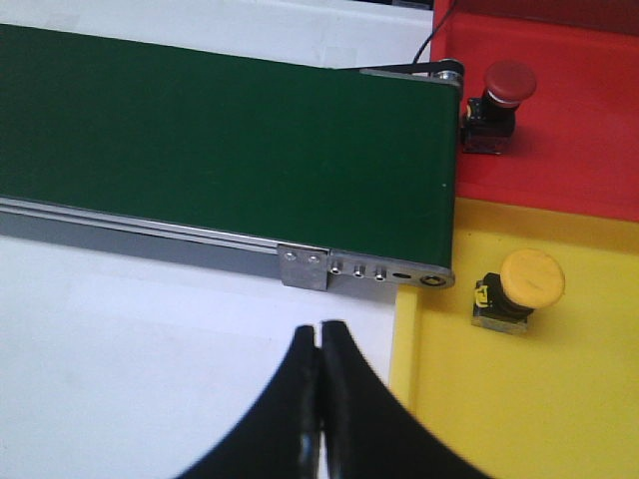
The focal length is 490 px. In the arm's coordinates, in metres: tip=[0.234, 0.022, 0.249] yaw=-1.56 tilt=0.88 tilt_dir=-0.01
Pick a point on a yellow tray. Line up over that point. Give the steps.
Yellow tray: at (540, 403)
Going straight down, the gripper lands at: (324, 457)
Offset right in the image: about 0.146 m
Offset up in the image: about 0.030 m
Image right, in the arm's axes = (cos(yaw), sin(yaw)) = (cos(-1.56), sin(-1.56)) = (0.011, -1.000)
Image up, in the arm's axes = (-sin(yaw), cos(yaw)) = (1.000, 0.011)
Move = offset right * image right + offset up * image up = 0.146 * (0.011, -1.000) + 0.030 * (1.000, 0.011) = (0.032, -0.146) m
New position = tip + move = (0.234, 0.022) + (0.032, -0.146) = (0.266, -0.124) m
Length of the move = sqrt(0.032^2 + (-0.146)^2) = 0.149 m
Lined up to begin with (within 0.02 m)? 0.149 >= 0.02, so no
